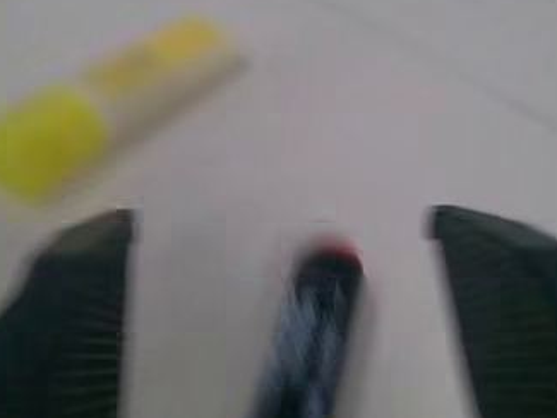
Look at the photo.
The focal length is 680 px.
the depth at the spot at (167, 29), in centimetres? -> 25.4 cm from the camera.
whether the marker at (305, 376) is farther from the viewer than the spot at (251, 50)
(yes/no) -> No
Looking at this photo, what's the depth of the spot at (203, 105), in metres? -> It's about 0.233 m away.
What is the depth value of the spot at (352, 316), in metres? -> Maybe 0.175 m.
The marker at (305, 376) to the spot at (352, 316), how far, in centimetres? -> About 2.2 cm, straight-line.
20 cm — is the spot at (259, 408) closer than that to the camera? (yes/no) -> Yes
